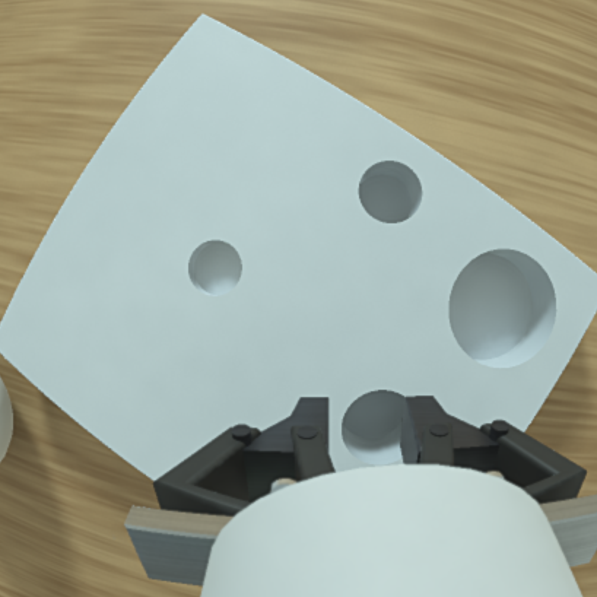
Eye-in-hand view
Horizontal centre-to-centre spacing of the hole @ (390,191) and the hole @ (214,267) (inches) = 2.7
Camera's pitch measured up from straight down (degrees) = 3
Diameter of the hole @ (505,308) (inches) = 1.8
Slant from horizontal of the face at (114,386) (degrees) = 0
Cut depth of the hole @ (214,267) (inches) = 0.3
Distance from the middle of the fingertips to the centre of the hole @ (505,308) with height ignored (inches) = 2.5
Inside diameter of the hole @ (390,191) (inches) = 0.9
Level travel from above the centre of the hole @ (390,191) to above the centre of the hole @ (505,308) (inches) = 2.4
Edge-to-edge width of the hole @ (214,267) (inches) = 0.8
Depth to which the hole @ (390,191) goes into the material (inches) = 0.9
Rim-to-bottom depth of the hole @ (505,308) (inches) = 0.9
